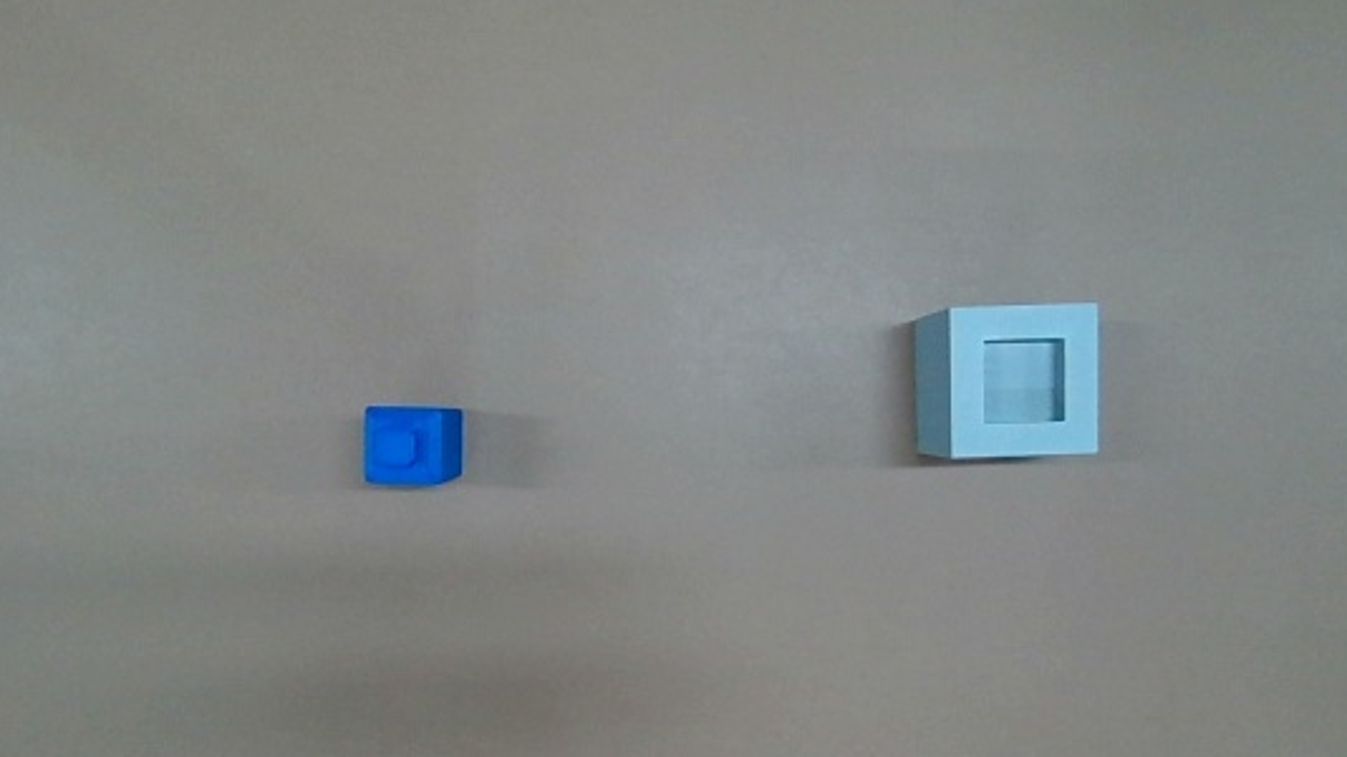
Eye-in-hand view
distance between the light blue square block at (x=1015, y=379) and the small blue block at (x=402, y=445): 37 centimeters
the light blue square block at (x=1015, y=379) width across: 11 centimeters
